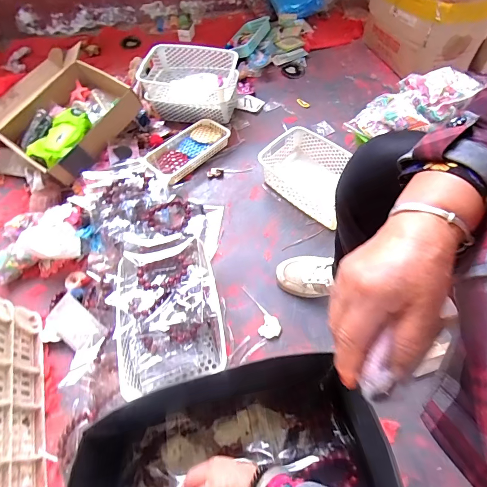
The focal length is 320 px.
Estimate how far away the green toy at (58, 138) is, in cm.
90.9
